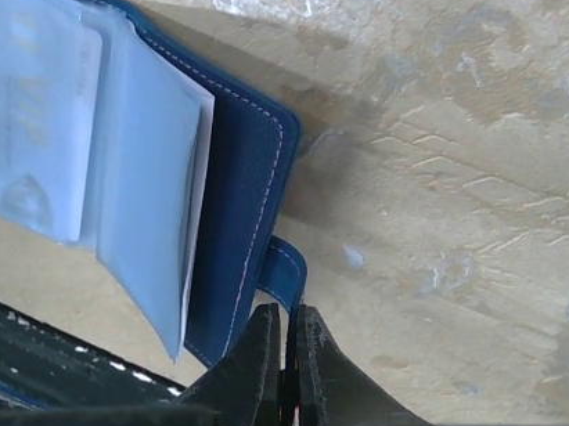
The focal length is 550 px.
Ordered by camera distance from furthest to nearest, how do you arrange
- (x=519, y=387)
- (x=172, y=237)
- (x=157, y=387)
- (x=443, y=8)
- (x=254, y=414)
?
(x=157, y=387) > (x=519, y=387) > (x=172, y=237) > (x=443, y=8) > (x=254, y=414)

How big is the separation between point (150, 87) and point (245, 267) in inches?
2.34

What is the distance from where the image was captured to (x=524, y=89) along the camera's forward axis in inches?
5.82

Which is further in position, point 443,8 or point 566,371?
point 566,371

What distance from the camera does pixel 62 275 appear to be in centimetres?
24.6

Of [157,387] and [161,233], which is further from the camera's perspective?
[157,387]

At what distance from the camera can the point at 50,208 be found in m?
0.209

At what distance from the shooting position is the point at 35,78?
0.184m

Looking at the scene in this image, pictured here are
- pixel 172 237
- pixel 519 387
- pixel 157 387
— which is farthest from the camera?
pixel 157 387

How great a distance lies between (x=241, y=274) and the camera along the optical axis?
6.49 inches

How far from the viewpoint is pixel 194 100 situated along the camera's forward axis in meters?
0.146

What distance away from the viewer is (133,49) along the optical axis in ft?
0.542

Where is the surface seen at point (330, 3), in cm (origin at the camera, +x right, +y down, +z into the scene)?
(1.3, -5.8, 15.4)

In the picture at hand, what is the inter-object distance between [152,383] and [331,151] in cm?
15.5

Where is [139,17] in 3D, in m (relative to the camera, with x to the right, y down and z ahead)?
(-0.044, -0.059, 0.170)

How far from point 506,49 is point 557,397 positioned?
12.6cm

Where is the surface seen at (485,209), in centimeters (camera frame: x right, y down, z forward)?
(6.2, -0.1, 16.7)

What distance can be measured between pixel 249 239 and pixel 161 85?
5.0cm

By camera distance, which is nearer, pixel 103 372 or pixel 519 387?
pixel 519 387

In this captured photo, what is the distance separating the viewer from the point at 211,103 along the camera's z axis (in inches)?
5.61

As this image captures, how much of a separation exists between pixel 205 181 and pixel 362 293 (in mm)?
73

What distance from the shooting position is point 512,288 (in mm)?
176

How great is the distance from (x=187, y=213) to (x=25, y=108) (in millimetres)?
77
